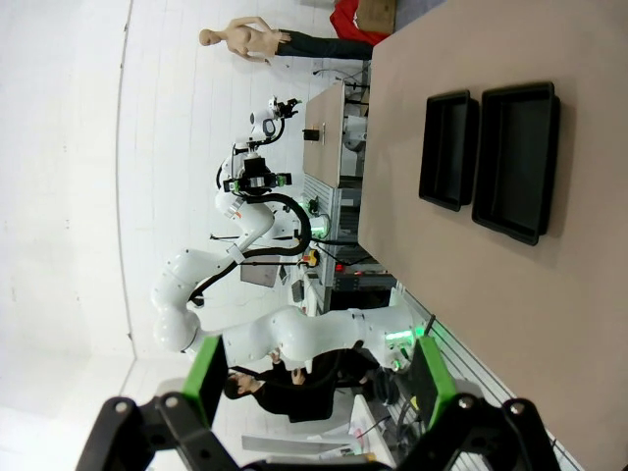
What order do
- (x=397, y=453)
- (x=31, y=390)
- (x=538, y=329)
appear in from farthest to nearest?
(x=31, y=390) → (x=397, y=453) → (x=538, y=329)

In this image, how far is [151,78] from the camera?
2968mm

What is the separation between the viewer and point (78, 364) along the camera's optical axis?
3.24 meters

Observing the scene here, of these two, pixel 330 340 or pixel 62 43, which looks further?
pixel 62 43

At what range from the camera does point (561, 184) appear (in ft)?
1.09

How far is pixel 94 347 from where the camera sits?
3.48 metres

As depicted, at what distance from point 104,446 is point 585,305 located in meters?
0.41

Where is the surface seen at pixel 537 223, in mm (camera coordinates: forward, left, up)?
(340, -251, 24)

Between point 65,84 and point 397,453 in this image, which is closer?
point 397,453

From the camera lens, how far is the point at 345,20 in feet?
8.65

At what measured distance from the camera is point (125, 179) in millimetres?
3166

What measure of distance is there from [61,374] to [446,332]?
403.2 centimetres

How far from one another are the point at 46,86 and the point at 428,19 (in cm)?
393.0

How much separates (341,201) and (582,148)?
5.992 feet

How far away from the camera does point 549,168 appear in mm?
329

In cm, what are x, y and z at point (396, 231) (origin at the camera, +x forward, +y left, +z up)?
(79.3, -19.0, 3.0)

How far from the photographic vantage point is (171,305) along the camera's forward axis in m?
0.82

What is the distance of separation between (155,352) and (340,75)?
3.72 meters

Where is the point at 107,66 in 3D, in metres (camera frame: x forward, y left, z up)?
(2.812, 2.113, 1.817)

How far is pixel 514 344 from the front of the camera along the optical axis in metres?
0.41

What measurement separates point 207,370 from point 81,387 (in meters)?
4.00

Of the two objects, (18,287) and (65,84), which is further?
(18,287)

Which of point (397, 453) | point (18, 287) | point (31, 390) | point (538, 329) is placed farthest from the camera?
point (18, 287)
